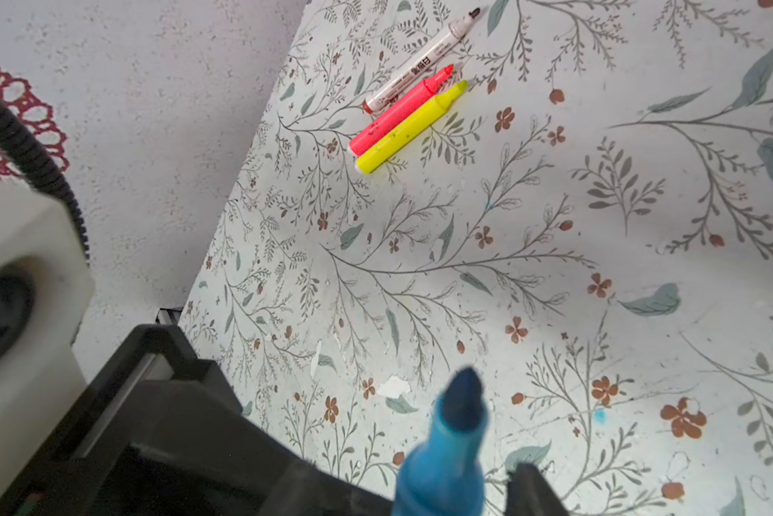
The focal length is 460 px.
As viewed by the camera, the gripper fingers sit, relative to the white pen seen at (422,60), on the left.
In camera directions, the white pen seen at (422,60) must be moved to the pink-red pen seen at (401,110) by 17 mm to the left, 37 mm down and 6 mm forward.
